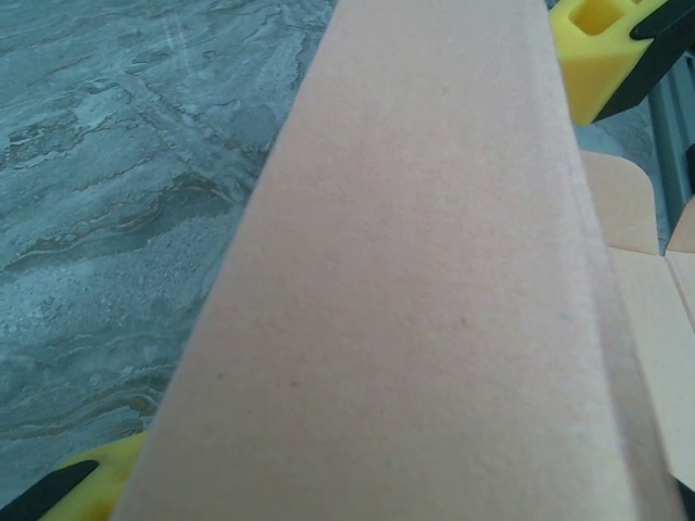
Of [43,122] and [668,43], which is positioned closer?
[668,43]

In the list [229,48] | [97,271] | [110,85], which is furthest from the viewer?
[229,48]

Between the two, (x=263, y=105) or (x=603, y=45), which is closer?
(x=603, y=45)

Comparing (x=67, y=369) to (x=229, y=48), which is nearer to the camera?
(x=67, y=369)

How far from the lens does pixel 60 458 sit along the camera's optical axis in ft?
0.648

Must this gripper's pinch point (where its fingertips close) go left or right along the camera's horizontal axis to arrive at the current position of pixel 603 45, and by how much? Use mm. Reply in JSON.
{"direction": "right", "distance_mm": 65}

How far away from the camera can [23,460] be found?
195mm

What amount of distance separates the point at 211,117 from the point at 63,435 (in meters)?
0.256

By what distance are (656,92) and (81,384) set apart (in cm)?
59.7

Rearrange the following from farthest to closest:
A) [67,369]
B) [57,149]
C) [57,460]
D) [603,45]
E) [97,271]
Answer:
[57,149] → [97,271] → [67,369] → [57,460] → [603,45]

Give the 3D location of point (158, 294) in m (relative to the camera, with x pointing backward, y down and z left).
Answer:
(-0.254, 0.020, 0.116)

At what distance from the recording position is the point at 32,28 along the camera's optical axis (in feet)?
1.309

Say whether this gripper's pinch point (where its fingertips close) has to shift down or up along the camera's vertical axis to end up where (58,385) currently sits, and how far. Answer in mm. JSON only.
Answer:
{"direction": "down", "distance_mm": 29}

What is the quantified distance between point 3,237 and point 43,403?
0.392ft

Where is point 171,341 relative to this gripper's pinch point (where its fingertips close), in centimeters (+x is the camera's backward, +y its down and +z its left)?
(-14.4, 1.0, 10.3)

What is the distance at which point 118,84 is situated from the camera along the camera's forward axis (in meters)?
0.366

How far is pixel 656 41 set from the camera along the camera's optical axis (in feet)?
0.358

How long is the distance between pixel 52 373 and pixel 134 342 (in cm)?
4.1

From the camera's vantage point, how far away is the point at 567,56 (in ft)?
0.377

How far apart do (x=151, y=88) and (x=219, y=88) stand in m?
0.058

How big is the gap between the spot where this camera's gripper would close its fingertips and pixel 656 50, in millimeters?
123

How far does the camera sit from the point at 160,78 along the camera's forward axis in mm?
378

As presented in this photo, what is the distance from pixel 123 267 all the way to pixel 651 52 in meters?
0.273

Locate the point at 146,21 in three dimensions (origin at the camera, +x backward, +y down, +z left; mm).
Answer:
(-432, -246, 212)

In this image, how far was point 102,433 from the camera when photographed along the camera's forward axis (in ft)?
0.676

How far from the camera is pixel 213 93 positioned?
375 mm

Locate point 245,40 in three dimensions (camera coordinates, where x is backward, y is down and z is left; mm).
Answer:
(-433, -226, 109)
